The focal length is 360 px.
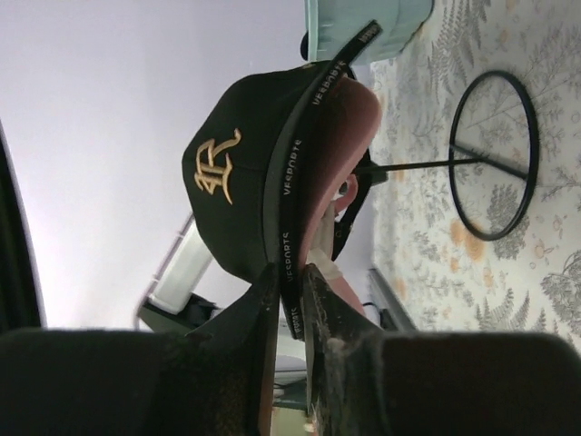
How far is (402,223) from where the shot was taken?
59.5 centimetres

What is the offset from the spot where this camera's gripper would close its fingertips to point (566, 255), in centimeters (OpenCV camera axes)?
(17.2, 0.2, 7.0)

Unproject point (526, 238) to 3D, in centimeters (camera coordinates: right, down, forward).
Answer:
(17.1, 1.2, 25.8)

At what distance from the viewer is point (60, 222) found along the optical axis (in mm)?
959

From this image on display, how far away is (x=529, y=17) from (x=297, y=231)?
0.793ft

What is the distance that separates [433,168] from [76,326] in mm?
1063

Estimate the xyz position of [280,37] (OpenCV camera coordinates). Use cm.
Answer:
(-3.2, -43.5, 83.3)

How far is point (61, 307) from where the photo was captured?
40.01 inches

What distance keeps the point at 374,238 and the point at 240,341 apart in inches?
31.49

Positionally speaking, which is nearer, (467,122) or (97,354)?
(97,354)

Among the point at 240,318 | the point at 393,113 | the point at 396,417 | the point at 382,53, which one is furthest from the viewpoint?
the point at 393,113

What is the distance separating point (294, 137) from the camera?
5.15 inches

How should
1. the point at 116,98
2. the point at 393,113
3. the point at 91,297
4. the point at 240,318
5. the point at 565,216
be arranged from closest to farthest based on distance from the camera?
the point at 240,318 < the point at 565,216 < the point at 393,113 < the point at 116,98 < the point at 91,297

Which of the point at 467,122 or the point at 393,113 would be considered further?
the point at 393,113

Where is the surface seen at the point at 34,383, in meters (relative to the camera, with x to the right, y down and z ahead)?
(-0.024, 0.015, 0.032)

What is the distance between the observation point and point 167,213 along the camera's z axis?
939 mm

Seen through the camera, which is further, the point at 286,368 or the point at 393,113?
the point at 286,368

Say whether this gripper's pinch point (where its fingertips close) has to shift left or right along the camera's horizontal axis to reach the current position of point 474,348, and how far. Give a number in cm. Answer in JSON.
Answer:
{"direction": "right", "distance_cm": 1.8}

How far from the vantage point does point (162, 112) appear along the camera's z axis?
88.3 centimetres

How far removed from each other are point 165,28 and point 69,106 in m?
0.32

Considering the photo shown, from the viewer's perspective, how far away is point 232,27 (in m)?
0.83

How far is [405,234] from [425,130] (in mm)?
184

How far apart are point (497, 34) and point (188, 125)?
746 millimetres

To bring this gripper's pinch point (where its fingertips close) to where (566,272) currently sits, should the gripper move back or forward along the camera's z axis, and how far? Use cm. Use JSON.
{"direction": "forward", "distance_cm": 7.1}

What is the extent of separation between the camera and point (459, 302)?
382 millimetres

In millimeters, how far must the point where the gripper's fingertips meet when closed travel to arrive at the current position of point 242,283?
852

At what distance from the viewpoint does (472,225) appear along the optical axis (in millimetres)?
342
